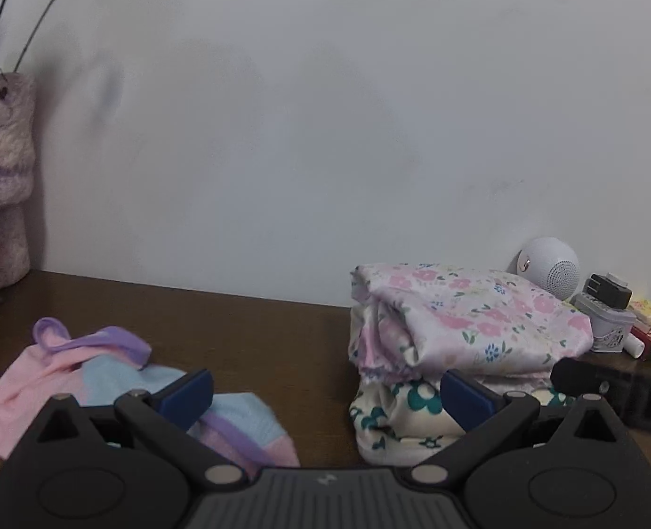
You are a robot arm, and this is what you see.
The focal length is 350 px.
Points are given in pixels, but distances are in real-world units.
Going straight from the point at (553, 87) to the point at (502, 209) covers 19cm.
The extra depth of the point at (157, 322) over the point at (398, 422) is 11cm.
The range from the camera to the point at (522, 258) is 38cm.
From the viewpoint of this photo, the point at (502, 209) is 39cm away.
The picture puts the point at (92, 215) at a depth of 35cm.
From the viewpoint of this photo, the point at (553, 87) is 34cm away.
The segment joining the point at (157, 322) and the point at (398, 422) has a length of 23cm.
